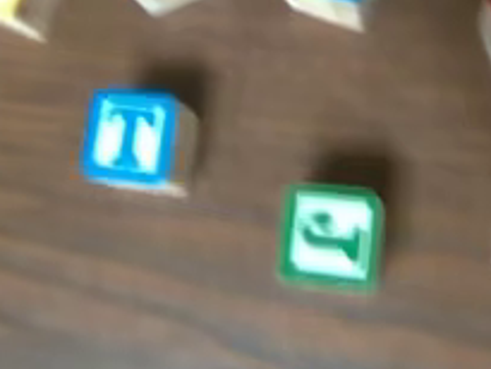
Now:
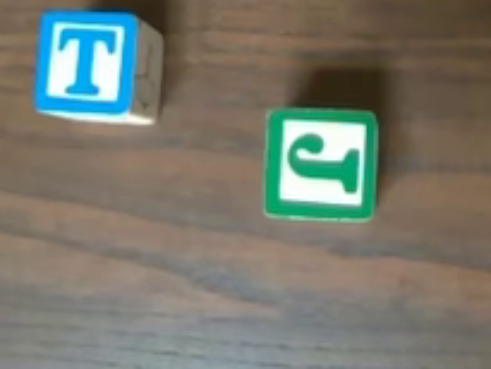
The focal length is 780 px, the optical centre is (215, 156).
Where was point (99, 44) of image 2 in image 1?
[141, 120]
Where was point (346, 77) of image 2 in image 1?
[358, 163]
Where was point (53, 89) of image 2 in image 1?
[98, 158]
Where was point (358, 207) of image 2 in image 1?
[362, 279]
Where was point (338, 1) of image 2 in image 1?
[354, 95]
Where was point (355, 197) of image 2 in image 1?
[360, 270]
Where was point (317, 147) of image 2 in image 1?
[326, 223]
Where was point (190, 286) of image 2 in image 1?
[208, 341]
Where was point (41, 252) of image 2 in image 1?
[77, 302]
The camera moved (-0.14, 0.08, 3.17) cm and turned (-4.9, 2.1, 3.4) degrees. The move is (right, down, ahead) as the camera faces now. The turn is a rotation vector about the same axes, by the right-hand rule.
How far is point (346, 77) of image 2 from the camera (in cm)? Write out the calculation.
Same point in image 1: (358, 163)
Lens distortion: small
With the camera's turn undone = (358, 163) rotated by (4.9, -2.1, -3.4) degrees = (327, 89)
Shift in x = 327 - 346 = -19 px
Pixels from centre = 327 - 215 = 112 px
Depth = (focal length * move right - pixels from centre * move ahead) / shift = (780 * (-0.14) - 112 * 3.17) / (-19) = (-109.2 - 355.04) / (-19) = -464.24 / (-19) = 24.4 cm
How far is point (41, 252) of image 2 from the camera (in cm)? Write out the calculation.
Same point in image 1: (77, 302)
Lens distortion: small
With the camera's turn undone = (77, 302) rotated by (4.9, -2.1, -3.4) degrees = (56, 243)
Shift in x = 56 - 41 = 15 px
Pixels from centre = 56 - 215 = -159 px
Depth = (focal length * move right - pixels from centre * move ahead) / shift = (780 * (-0.14) - (-159) * 3.17) / 15 = (-109.2 - (-504.03)) / 15 = 394.83 / 15 = 26.3 cm
